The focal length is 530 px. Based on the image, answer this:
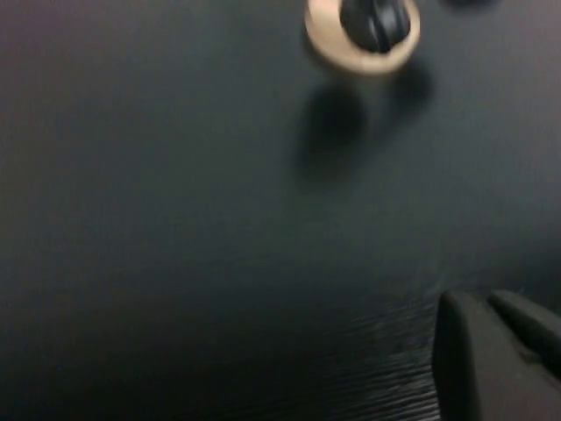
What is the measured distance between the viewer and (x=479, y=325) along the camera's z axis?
0.098 m

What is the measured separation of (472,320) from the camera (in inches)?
3.93

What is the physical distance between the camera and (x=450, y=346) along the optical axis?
0.343 ft

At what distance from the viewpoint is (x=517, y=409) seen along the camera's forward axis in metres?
0.072

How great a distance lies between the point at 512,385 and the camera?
0.079m
